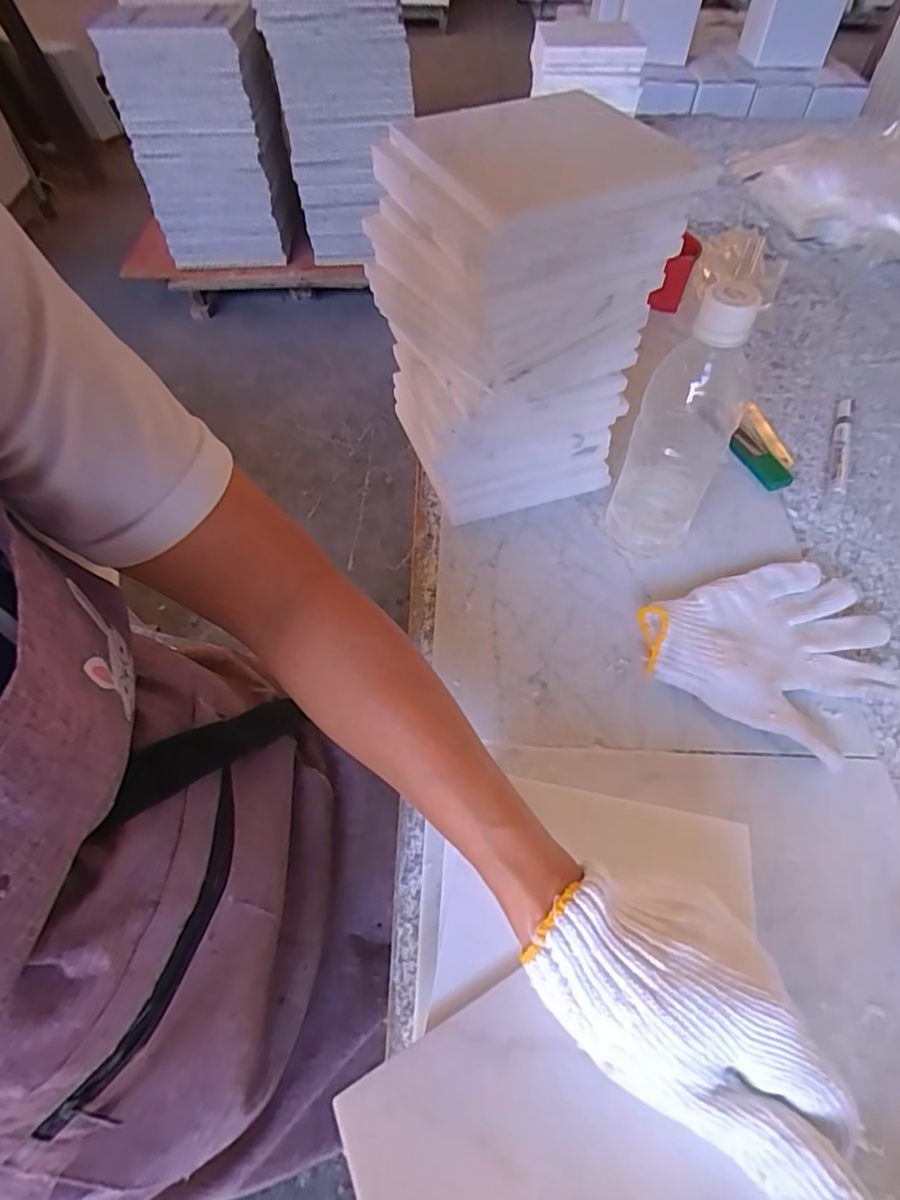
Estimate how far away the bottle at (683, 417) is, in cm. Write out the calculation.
Opposite edges: (749, 283), (622, 549)
True size parallel to the image plane ≈ 20.3 cm
Size in pixels = √((749 − 622)² + (549 − 283)²) = 295 px
Focal length ≈ 560 px
Distance from the camera = focal length × true size / size in pixels = 560 × 20.3 / 295 = 38.5 cm
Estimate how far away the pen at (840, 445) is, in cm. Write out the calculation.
Opposite edges: (844, 397), (836, 494)
True size parallel to the image plane ≈ 9.2 cm
Size in pixels = √((844 − 836)² + (494 − 397)²) = 97 px
Distance from the camera = focal length × true size / size in pixels = 560 × 9.2 / 97 = 53.1 cm
